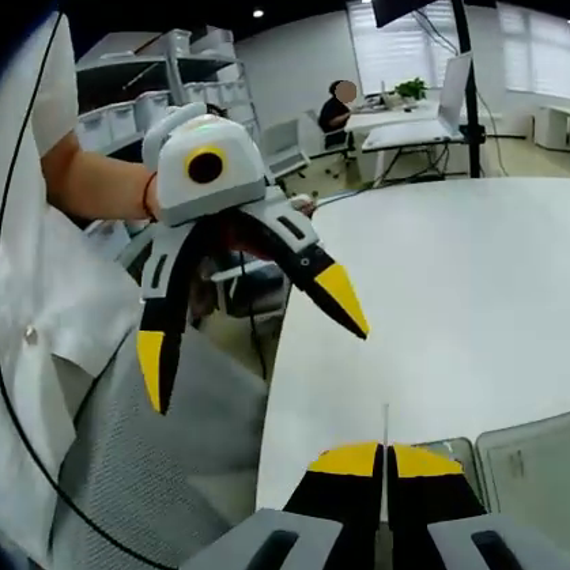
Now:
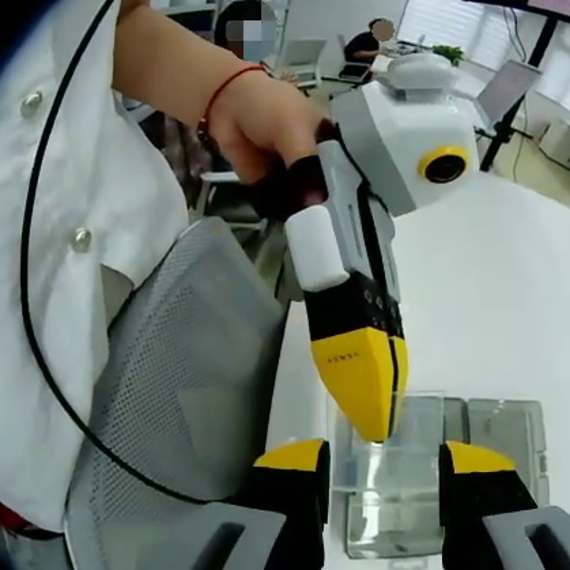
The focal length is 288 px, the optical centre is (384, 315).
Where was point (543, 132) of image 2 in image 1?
[532, 127]
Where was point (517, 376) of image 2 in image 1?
[558, 382]
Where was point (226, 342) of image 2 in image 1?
[197, 421]
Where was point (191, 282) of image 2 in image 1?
hidden
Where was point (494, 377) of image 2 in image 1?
[526, 394]
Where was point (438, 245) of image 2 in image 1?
[429, 266]
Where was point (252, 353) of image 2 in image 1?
[233, 429]
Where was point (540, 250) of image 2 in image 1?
[551, 230]
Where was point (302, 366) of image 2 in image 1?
[288, 436]
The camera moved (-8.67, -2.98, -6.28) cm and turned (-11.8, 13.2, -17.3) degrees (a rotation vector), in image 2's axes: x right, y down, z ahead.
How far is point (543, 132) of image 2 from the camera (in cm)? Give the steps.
In image 1: (532, 127)
Lens distortion: too large to triangulate
Depth by eye ≈ 364.1 cm
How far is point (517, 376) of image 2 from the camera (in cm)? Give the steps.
In image 1: (558, 382)
Lens distortion: too large to triangulate
Depth by eye ≈ 36.2 cm
